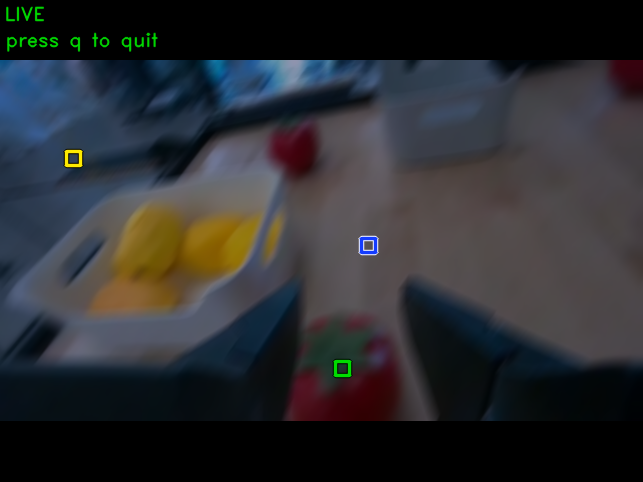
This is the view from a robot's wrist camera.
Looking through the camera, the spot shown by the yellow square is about 3.48 meters away.
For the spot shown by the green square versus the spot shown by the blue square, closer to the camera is the spot shown by the green square.
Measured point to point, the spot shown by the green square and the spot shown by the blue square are 0.16 meters apart.
